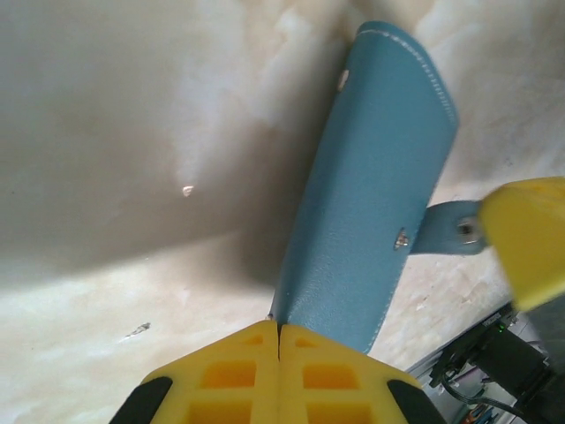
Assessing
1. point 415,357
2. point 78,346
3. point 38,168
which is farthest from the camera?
point 415,357

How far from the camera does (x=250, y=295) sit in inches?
5.39

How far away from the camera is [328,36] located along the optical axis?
0.10 m

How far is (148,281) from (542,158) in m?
0.28

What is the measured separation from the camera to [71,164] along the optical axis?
77mm

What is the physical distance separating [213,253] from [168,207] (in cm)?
2.5

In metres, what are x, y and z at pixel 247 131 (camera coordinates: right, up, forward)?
(-0.008, 0.024, 0.099)

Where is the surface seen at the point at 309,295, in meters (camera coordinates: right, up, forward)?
(0.009, -0.023, 0.099)

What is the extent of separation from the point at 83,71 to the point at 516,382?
503 mm

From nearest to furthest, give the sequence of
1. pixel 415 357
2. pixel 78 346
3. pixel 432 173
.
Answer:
pixel 78 346, pixel 432 173, pixel 415 357

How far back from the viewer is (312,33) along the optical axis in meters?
0.10

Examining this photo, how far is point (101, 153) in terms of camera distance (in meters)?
0.08

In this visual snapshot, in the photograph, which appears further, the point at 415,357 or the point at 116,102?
the point at 415,357

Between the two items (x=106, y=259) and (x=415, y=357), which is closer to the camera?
(x=106, y=259)

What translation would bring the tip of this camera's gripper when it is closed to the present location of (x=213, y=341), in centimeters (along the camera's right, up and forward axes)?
(-2.6, -1.6, 4.4)

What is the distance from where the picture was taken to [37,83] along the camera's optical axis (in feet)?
0.22

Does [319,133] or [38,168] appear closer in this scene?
[38,168]

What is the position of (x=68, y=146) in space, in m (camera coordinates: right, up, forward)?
(-0.045, 0.015, 0.075)

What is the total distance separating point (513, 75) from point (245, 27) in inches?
5.97

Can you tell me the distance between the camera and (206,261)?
11.5 cm

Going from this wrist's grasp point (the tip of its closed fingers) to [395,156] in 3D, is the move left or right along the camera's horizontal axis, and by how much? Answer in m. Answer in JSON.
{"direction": "right", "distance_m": 0.037}

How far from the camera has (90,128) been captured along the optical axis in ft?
0.25

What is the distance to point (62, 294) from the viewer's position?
0.299 ft

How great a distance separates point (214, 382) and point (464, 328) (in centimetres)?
40.6

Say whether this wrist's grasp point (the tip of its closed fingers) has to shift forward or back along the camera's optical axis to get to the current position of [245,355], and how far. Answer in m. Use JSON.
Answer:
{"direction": "back", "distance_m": 0.021}

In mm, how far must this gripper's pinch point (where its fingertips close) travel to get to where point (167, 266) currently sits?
41
